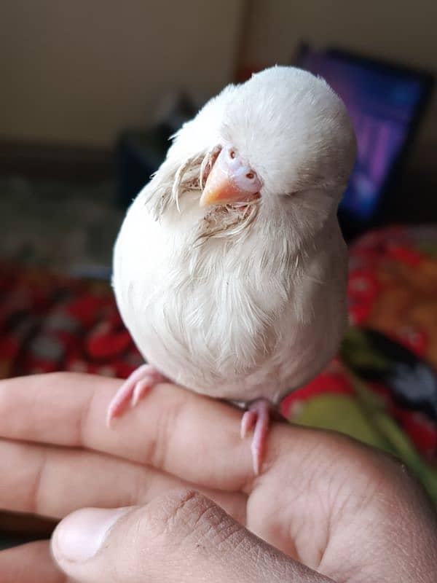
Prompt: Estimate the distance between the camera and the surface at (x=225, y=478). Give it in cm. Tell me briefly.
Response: Estimated at 51.8 cm.

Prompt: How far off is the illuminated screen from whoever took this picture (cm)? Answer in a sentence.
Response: It's roughly 107.6 cm from the lens.

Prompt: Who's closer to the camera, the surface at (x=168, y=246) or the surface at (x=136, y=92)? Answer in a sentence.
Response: It's the surface at (x=168, y=246).

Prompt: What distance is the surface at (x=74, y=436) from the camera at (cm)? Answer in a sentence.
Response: It's about 53.7 cm away.

